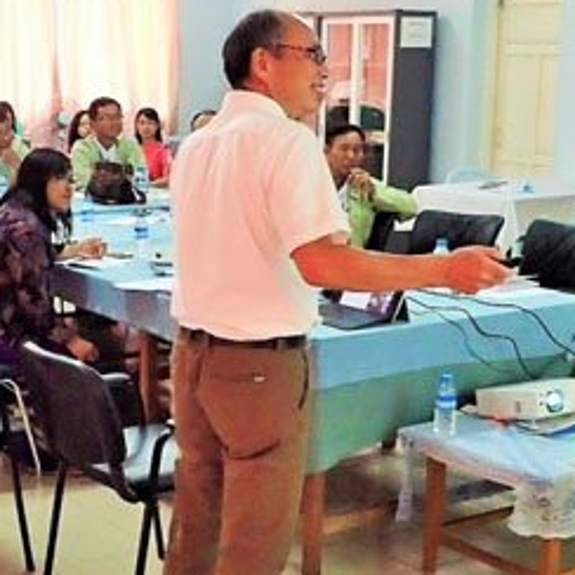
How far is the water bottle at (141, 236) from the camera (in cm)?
497.7
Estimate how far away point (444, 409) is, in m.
3.356
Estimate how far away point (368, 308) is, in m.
3.385
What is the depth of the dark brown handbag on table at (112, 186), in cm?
602.3
